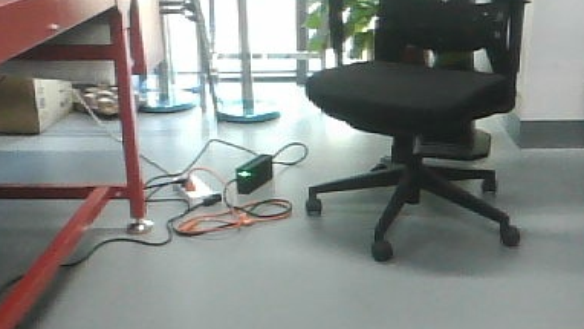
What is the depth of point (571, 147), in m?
2.941
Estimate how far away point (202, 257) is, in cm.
220.3
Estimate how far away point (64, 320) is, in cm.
186.4
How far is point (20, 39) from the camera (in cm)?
142.9
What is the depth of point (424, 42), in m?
2.335
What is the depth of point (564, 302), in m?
1.928
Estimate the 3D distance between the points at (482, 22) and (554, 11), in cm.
61.9
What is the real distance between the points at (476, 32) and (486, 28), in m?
0.033
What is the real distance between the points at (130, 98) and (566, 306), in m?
1.330
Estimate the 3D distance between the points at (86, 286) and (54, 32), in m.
0.736
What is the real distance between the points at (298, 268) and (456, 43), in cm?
84.5
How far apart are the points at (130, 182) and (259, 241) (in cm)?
42.9
